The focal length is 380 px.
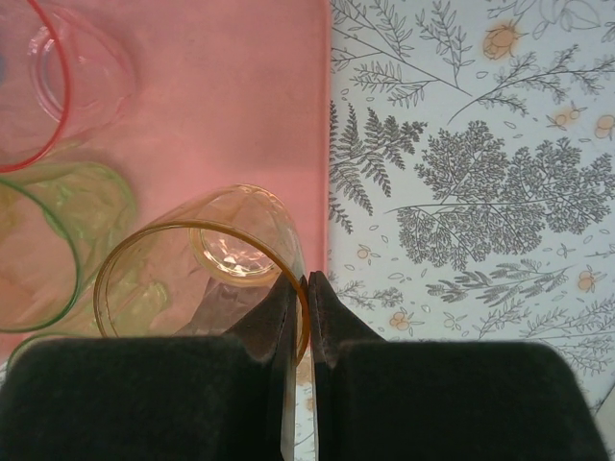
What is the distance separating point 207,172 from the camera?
0.836 ft

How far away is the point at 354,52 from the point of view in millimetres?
232

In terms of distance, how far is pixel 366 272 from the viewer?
0.933 feet

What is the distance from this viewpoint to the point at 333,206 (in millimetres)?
266

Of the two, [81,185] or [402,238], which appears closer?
[81,185]

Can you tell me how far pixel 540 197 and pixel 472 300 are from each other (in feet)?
0.297

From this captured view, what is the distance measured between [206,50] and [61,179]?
111 millimetres

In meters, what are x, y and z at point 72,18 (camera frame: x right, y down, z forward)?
(-0.141, -0.125, 0.223)

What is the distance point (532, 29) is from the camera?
0.228m

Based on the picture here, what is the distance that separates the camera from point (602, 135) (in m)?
0.251

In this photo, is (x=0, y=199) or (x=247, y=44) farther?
(x=0, y=199)

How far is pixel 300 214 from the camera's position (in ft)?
0.867

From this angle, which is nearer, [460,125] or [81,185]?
[81,185]

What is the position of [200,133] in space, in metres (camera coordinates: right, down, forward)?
(-0.071, -0.063, 0.246)

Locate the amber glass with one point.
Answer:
[207, 269]

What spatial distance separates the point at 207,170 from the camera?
0.254 meters

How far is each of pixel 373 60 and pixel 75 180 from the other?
0.615 feet

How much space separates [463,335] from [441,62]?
0.207m
